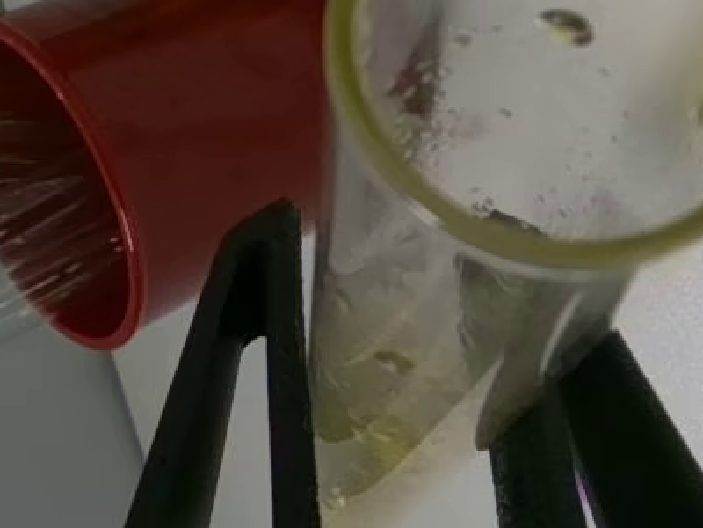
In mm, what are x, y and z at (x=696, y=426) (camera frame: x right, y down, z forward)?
(80, 38, 268)

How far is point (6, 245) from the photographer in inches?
11.34

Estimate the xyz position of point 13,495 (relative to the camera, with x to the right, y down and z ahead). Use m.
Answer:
(-0.146, 0.100, 0.481)

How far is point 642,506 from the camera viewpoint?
9.4 cm

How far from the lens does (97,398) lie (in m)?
0.503

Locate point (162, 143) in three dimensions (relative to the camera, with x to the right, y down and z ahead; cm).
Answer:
(-4.0, -2.5, 23.6)

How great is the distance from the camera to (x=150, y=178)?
23.4 centimetres

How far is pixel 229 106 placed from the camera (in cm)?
24.9

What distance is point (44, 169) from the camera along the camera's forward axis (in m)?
0.291

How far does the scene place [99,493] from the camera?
51.1 cm

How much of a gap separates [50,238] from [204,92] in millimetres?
70

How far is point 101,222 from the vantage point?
296 millimetres

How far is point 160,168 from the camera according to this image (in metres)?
0.236
